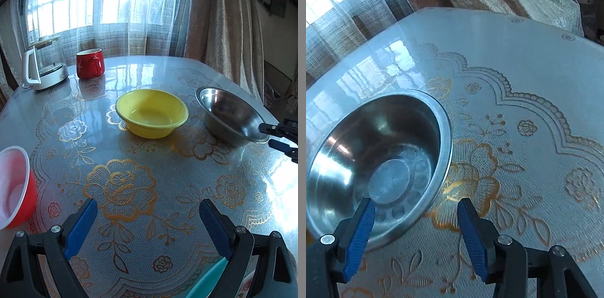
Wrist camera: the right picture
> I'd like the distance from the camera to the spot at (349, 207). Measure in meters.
Roughly 0.182 meters from the viewpoint.
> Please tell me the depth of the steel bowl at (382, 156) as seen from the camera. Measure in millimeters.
Its depth is about 214 millimeters.
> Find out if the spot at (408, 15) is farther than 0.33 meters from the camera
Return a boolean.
true
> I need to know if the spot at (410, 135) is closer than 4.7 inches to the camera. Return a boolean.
false
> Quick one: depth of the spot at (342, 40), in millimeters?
I'd estimate 657 millimeters.
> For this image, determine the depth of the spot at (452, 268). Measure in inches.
It's roughly 5.4 inches from the lens.
